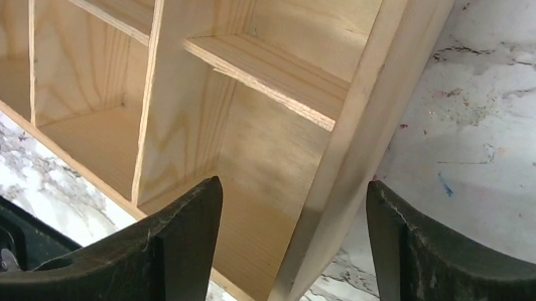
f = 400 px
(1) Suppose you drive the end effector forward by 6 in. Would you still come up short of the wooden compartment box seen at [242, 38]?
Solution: no
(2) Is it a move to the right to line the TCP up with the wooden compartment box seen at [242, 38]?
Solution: no
